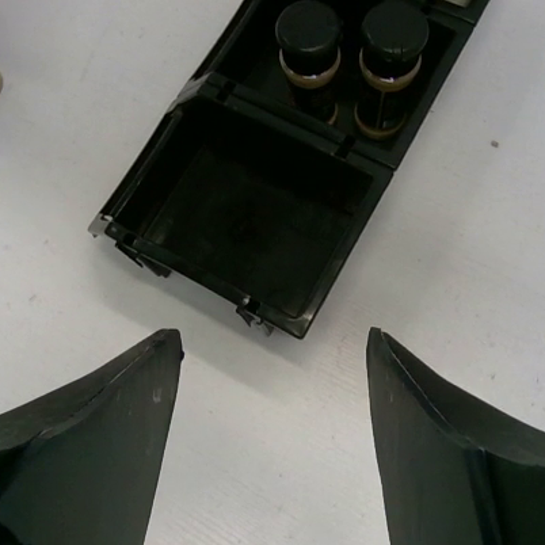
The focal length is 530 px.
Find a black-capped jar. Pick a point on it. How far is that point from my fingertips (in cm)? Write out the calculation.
Where the fingertips would meet: pixel (272, 343), depth ~ 14.9 cm
Black-capped jar: pixel (308, 25), depth ~ 32.5 cm
Ahead = object depth - fingertip depth = 32.5 - 14.9 = 17.6 cm
Right of the fingertips ~ 1.5 cm
Down from the fingertips ~ -17.6 cm
Total distance = sqrt(ahead**2 + right**2 + down**2) = sqrt(17.6**2 + 1.5**2 + (-17.6)**2) = 24.9 cm
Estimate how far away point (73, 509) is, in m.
0.081
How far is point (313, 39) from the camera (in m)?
0.322
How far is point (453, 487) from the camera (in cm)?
7.1
